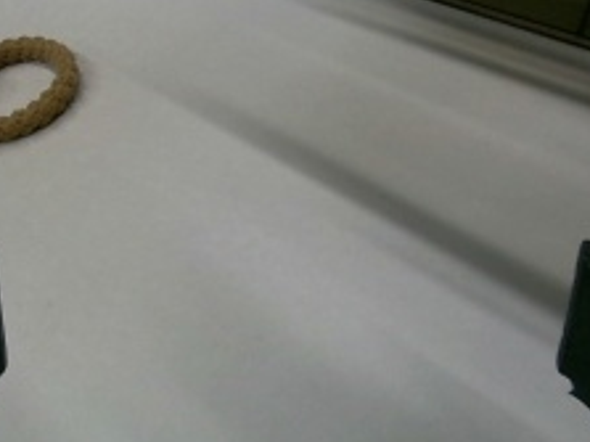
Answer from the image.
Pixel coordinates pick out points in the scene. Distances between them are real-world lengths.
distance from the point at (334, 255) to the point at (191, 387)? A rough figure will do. In the real scene, the point at (334, 255) and the point at (191, 387) are separated by 5 centimetres, point to point.
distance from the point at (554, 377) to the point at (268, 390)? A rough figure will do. In the real scene, the point at (554, 377) and the point at (268, 390) are separated by 6 centimetres, point to point.
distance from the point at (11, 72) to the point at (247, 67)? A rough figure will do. In the real scene, the point at (11, 72) and the point at (247, 67) are separated by 10 centimetres, point to point.
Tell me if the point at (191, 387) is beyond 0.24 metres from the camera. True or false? False.
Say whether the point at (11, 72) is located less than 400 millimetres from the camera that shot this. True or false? True.
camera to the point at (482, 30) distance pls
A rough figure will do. From the viewpoint of this photo, the point at (482, 30) is 21 centimetres away.
